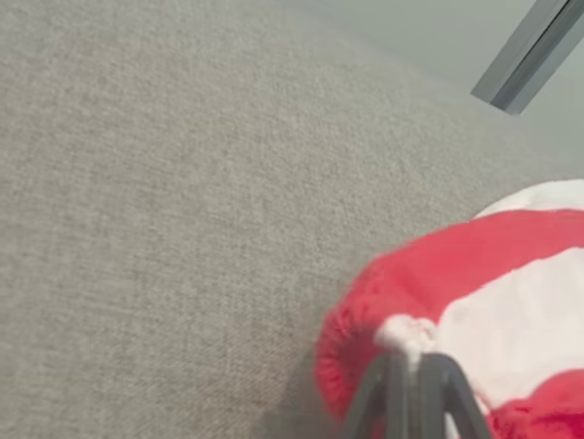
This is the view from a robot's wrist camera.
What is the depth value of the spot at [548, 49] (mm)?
About 644 mm.
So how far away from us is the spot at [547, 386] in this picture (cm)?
About 13.5 cm.
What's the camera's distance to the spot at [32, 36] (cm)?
About 19.8 cm.
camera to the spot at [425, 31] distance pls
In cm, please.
About 61.7 cm.
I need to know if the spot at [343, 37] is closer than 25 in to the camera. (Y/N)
Y.
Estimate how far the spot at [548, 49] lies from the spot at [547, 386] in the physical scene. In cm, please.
About 58.4 cm.
